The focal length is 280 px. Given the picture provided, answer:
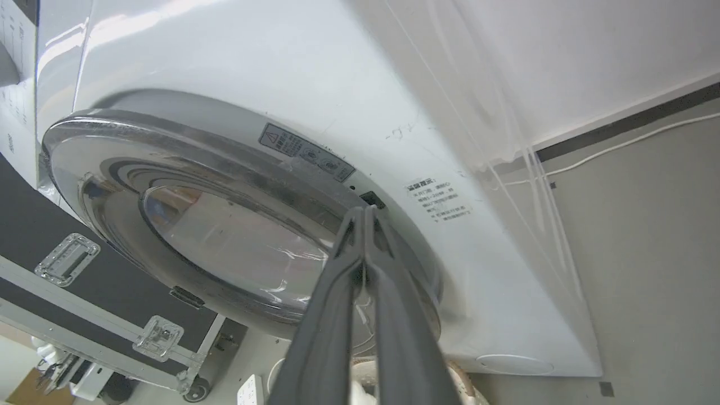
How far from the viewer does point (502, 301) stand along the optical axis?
0.28m

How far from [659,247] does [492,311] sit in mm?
429

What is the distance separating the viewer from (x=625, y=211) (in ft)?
1.80

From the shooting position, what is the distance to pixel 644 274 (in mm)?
462

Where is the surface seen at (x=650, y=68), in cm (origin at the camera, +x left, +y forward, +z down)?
(-58.7, 52.0, -26.2)

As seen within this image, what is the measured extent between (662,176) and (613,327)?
0.34 meters

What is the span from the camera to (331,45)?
14.7cm

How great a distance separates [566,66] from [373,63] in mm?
633

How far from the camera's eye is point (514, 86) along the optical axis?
621 millimetres

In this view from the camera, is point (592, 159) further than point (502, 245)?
Yes

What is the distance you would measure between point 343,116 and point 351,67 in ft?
0.10

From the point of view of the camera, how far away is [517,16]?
52.9 centimetres

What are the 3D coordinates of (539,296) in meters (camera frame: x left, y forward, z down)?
(-0.171, 0.256, 0.091)

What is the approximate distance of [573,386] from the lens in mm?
430

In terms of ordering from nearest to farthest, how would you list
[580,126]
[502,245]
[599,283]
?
1. [502,245]
2. [599,283]
3. [580,126]

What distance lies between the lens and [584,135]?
655 mm

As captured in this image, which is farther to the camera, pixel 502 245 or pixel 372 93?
pixel 502 245
